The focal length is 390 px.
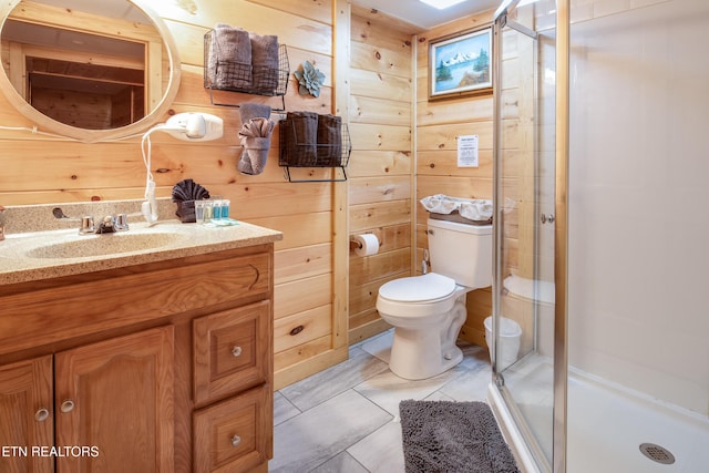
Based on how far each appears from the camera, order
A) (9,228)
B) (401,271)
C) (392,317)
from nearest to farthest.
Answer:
(9,228), (392,317), (401,271)

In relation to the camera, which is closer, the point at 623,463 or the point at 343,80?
the point at 623,463

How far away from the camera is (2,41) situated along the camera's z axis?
4.10 ft

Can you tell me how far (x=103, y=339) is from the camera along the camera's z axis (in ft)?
3.31

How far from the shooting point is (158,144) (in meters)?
1.55

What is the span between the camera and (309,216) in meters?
2.09

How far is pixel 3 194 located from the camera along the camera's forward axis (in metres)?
1.27

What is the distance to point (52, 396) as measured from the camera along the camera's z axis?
94cm

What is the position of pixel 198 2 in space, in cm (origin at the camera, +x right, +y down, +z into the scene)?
(-64, -96, 161)

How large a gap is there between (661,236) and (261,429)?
164cm

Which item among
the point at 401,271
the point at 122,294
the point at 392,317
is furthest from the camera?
the point at 401,271

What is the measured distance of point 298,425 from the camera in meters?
1.75

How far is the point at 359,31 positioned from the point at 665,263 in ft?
6.54

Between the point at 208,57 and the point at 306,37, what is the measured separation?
572 millimetres

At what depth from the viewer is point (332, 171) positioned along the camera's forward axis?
7.09ft

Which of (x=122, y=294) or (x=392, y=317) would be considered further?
(x=392, y=317)

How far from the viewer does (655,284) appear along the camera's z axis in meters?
1.53

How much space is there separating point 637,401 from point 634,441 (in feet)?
0.76

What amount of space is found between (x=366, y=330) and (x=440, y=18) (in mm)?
2052

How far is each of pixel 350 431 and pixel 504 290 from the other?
0.95m

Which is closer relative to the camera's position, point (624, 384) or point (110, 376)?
point (110, 376)

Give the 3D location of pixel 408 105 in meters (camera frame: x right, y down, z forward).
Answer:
(0.37, -0.91, 2.73)

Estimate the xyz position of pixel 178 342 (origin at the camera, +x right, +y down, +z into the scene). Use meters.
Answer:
(-0.51, 0.31, 1.15)
